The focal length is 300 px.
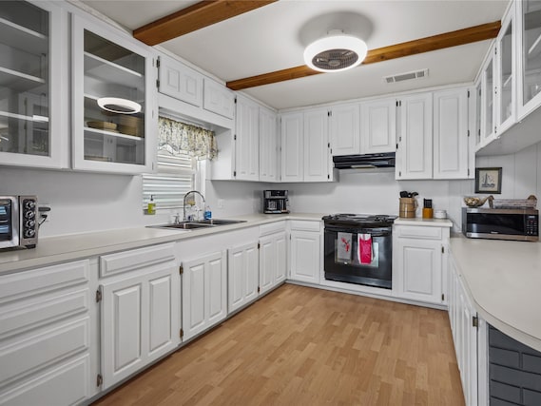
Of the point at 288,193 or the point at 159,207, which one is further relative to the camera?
the point at 288,193

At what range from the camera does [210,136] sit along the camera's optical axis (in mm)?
3330

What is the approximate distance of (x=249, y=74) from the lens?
3041 mm

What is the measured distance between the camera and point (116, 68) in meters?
2.12

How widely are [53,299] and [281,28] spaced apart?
2194 mm

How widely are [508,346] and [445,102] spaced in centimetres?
290

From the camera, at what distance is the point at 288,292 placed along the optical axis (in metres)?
3.55

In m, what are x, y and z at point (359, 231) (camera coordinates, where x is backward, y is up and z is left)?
(-3.27, -0.31, -0.98)

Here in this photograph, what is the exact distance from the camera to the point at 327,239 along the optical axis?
350 cm

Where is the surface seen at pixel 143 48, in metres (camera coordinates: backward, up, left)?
(-2.28, 1.18, 0.97)

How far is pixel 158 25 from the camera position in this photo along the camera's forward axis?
208cm

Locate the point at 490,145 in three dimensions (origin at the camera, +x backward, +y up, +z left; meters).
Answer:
(-2.57, 0.50, -1.90)

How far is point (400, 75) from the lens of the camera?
2.95 meters

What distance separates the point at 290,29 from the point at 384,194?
2.40 meters

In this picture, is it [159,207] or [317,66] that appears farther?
[159,207]

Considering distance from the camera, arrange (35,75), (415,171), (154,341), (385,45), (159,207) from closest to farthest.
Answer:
(35,75), (154,341), (385,45), (159,207), (415,171)

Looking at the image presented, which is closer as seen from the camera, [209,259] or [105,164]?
[105,164]

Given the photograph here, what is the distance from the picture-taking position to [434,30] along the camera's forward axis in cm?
219

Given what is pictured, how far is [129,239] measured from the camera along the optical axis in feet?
6.40

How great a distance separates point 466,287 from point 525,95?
102 cm

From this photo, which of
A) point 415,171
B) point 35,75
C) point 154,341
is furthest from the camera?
point 415,171

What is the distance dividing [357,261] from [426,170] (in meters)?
1.30

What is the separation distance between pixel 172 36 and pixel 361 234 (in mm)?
2543
